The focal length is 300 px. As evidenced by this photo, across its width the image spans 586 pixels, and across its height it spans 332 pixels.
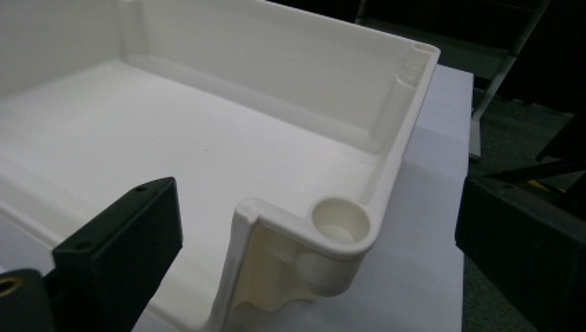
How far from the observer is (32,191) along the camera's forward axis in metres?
0.171

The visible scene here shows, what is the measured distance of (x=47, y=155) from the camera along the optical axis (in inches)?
7.64

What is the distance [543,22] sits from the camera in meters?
1.596

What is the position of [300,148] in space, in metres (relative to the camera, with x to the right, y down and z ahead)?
(0.006, -0.013, 0.234)

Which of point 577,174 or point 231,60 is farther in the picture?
point 577,174

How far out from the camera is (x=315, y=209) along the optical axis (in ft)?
0.270

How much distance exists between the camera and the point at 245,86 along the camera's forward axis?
0.936 feet

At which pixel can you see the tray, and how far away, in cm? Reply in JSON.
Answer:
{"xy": [339, 222], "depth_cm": 8.8}

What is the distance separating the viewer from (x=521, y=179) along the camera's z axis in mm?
1184

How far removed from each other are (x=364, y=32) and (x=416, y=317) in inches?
7.32

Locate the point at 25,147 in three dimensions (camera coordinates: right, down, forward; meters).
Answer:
(-0.176, -0.012, 0.197)

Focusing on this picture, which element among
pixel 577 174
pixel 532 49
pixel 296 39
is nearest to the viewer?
pixel 296 39

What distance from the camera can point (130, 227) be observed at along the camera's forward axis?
0.215 ft

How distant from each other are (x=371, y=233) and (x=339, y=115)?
0.193 metres

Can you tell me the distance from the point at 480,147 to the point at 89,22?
162.6 centimetres

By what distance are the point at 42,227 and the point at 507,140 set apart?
1954mm

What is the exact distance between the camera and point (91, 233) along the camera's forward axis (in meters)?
0.061

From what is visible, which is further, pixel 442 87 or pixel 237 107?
pixel 442 87
